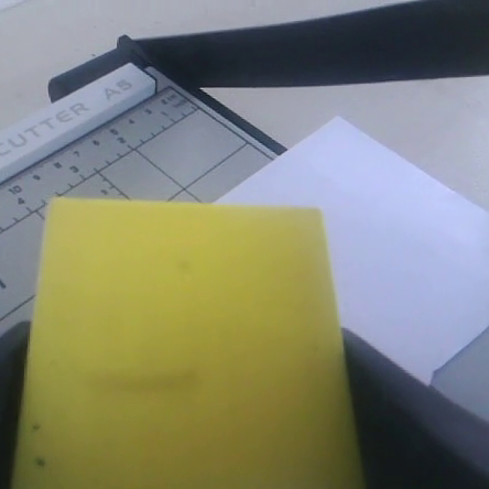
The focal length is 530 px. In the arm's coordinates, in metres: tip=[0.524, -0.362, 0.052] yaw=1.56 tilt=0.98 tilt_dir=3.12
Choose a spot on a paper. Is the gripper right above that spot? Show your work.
Paper: at (427, 267)
Where the gripper would land: (182, 364)
Gap right in the picture ≈ 0.093 m
Gap up in the picture ≈ 0.061 m
Picture right, in the arm's axes = (cos(yaw), sin(yaw)) = (cos(1.56), sin(1.56)) = (0.011, 1.000)
Picture up, in the arm's axes = (-sin(yaw), cos(yaw)) = (-1.000, 0.011)
Move = gap right × picture right + gap up × picture up = 0.093 × (0.011, 1.000) + 0.061 × (-1.000, 0.011) = (-0.060, 0.094) m
New position = tip + move = (0.524, -0.362) + (-0.060, 0.094) = (0.464, -0.268) m
Length of the move = √((-0.060)² + 0.094²) = 0.112 m
Lined up (within 0.02 m)? 0.112 ≥ 0.02, so no
